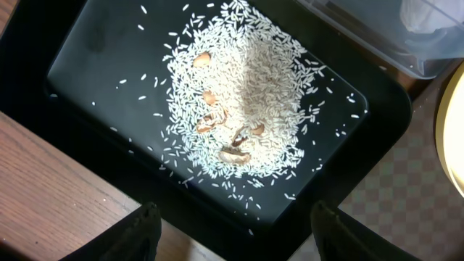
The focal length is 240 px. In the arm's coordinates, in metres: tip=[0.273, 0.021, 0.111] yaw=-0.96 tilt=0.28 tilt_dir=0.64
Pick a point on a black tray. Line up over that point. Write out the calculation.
Black tray: pixel (59, 119)
Going straight down, the gripper lands at: (233, 146)
Offset right in the image ~ -0.150 m
Offset up in the image ~ 0.023 m
Image right, in the arm's axes = (cos(yaw), sin(yaw)) = (cos(-0.96), sin(-0.96)) = (0.574, -0.819)
Image up, in the arm's axes = (-sin(yaw), cos(yaw)) = (0.819, 0.574)
Move = offset right * image right + offset up * image up = -0.150 * (0.574, -0.819) + 0.023 * (0.819, 0.574) = (-0.067, 0.136) m
New position = tip + move = (0.273, 0.021) + (-0.067, 0.136) = (0.206, 0.157) m
Length of the move = sqrt((-0.067)**2 + 0.136**2) = 0.152 m
Already lined up (within 0.02 m)? 0.152 >= 0.02, so no
